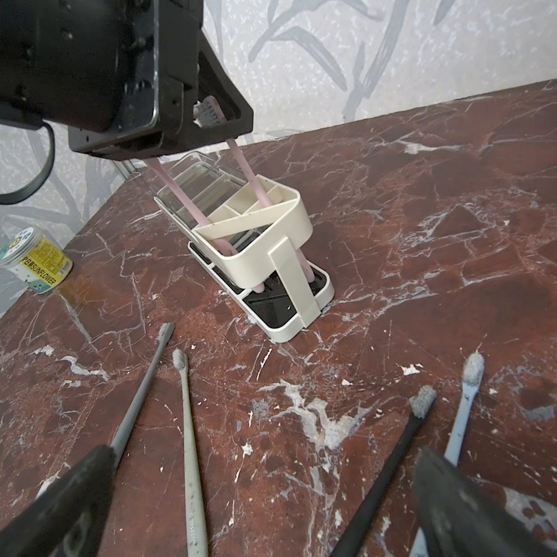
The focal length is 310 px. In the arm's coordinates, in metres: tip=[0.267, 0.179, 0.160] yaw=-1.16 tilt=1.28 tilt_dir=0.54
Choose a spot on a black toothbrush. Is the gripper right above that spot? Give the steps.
Black toothbrush: pixel (356, 536)
Spot straight below the gripper: (357, 539)
Offset right in the image ≈ -0.001 m
Offset up in the image ≈ 0.002 m
Image right, in the arm's axes = (cos(yaw), sin(yaw)) = (cos(-1.16), sin(-1.16)) = (0.399, -0.917)
Image up, in the arm's axes = (-sin(yaw), cos(yaw)) = (0.917, 0.399)
Move = offset right * image right + offset up * image up = -0.001 * (0.399, -0.917) + 0.002 * (0.917, 0.399) = (0.001, 0.002) m
Goal = tip + move = (0.267, 0.179) + (0.001, 0.002) = (0.268, 0.181) m
Length of the move = sqrt(0.001^2 + 0.002^2) = 0.002 m
Lined up (within 0.02 m)? 0.002 < 0.02, so yes
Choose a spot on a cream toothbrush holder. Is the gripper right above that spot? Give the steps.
Cream toothbrush holder: pixel (266, 233)
Spot straight below the gripper: (357, 539)
Offset right in the image ≈ -0.013 m
Offset up in the image ≈ 0.158 m
Image right, in the arm's axes = (cos(yaw), sin(yaw)) = (cos(-1.16), sin(-1.16)) = (0.399, -0.917)
Image up, in the arm's axes = (-sin(yaw), cos(yaw)) = (0.917, 0.399)
Move = offset right * image right + offset up * image up = -0.013 * (0.399, -0.917) + 0.158 * (0.917, 0.399) = (0.140, 0.075) m
Goal = tip + move = (0.267, 0.179) + (0.140, 0.075) = (0.407, 0.254) m
Length of the move = sqrt(0.140^2 + 0.075^2) = 0.159 m
Lined up (within 0.02 m)? 0.159 >= 0.02, so no
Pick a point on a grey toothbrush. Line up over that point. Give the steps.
Grey toothbrush: pixel (192, 488)
Spot straight below the gripper: (357, 539)
Offset right in the image ≈ -0.121 m
Offset up in the image ≈ 0.035 m
Image right, in the arm's axes = (cos(yaw), sin(yaw)) = (cos(-1.16), sin(-1.16)) = (0.399, -0.917)
Image up, in the arm's axes = (-sin(yaw), cos(yaw)) = (0.917, 0.399)
Move = offset right * image right + offset up * image up = -0.121 * (0.399, -0.917) + 0.035 * (0.917, 0.399) = (-0.016, 0.125) m
Goal = tip + move = (0.267, 0.179) + (-0.016, 0.125) = (0.251, 0.304) m
Length of the move = sqrt((-0.016)^2 + 0.125^2) = 0.126 m
Lined up before moving (within 0.02 m)? 0.126 >= 0.02, so no
